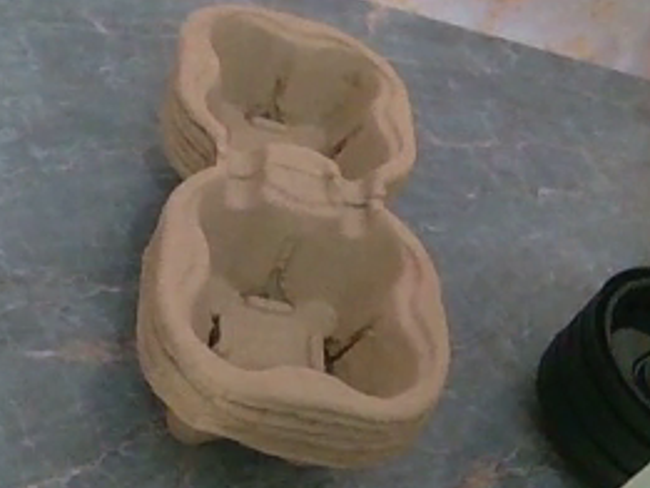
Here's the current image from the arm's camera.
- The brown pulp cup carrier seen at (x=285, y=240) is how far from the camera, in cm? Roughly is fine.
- About 37 cm
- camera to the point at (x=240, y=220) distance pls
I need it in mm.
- About 368 mm
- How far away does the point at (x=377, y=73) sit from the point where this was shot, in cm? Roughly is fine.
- About 45 cm
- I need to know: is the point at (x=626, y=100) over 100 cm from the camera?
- No
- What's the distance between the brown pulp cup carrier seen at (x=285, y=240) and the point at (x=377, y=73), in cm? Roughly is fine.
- About 11 cm
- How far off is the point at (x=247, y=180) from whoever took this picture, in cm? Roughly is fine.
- About 37 cm
